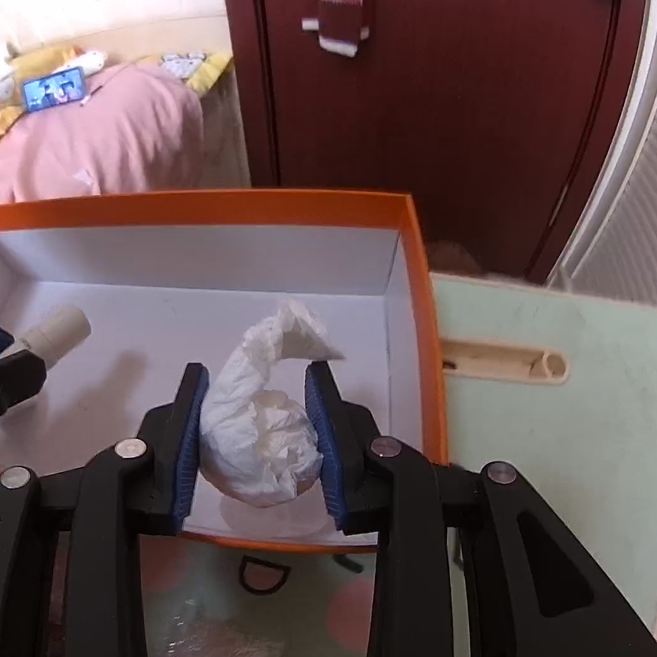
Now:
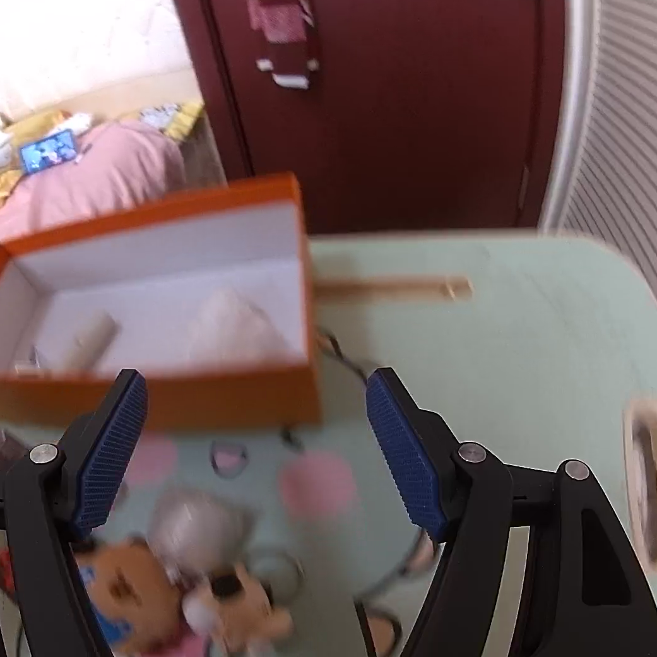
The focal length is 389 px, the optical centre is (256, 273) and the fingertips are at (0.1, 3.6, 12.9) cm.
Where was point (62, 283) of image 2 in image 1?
[50, 270]
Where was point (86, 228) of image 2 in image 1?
[88, 208]
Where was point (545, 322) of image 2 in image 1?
[629, 418]
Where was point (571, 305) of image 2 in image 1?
[652, 398]
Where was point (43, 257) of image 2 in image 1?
[26, 236]
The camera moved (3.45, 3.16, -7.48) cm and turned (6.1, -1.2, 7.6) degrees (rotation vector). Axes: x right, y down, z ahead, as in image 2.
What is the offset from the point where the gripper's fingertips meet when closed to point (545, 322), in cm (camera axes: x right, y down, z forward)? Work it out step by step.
In image 1: (629, 418)
Lens distortion: too large to triangulate
Depth ≈ 18.1 cm
Right of the camera ≈ 17.0 cm
Down from the camera ≈ 2.9 cm
Offset = (right, down, depth) - fingertips = (17.0, 2.9, 18.1) - (0.1, 3.6, 12.9) = (16.9, -0.7, 5.2) cm
If I closed now, would that point be between the fingertips? no
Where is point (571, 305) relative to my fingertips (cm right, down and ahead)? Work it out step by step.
In image 1: (652, 398)
Lens distortion: too large to triangulate
Depth ≈ 18.2 cm
Right of the camera ≈ 19.6 cm
Down from the camera ≈ 2.0 cm
Offset = (right, down, depth) - fingertips = (19.6, 2.0, 18.2) - (0.1, 3.6, 12.9) = (19.5, -1.6, 5.3) cm
If I closed now, would that point be between the fingertips? no
